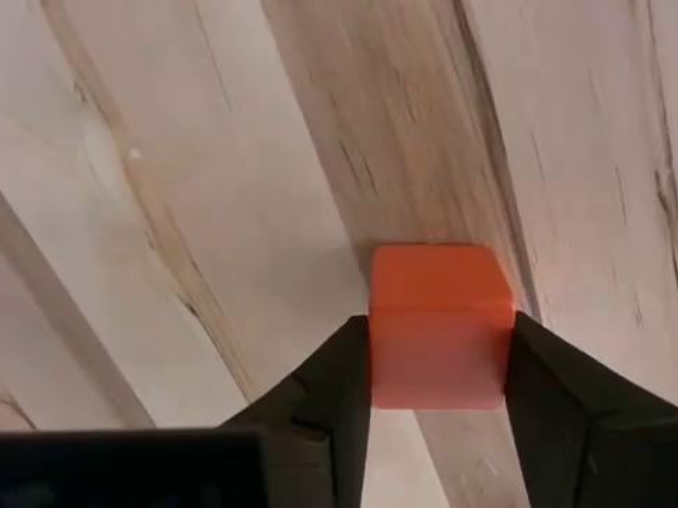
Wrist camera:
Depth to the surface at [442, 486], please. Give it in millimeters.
around 153 mm
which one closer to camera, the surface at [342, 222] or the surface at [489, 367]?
the surface at [489, 367]
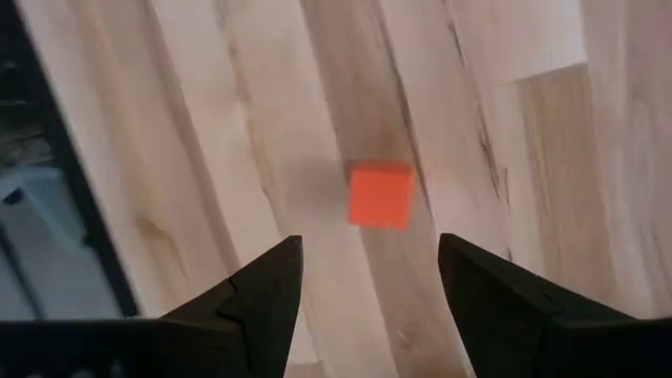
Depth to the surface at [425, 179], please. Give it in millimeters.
around 193 mm
